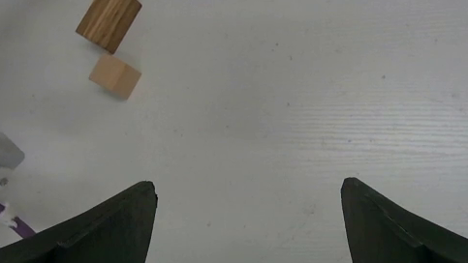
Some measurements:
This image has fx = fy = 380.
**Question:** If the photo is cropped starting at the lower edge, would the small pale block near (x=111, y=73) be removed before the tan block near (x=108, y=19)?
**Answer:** Yes

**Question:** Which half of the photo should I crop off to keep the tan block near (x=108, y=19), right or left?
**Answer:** Right

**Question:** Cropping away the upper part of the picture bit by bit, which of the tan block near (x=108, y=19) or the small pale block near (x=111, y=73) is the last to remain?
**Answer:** The small pale block

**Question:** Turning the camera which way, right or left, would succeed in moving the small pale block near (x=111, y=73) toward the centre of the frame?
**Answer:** Left

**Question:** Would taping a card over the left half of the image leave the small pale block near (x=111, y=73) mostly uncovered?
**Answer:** No

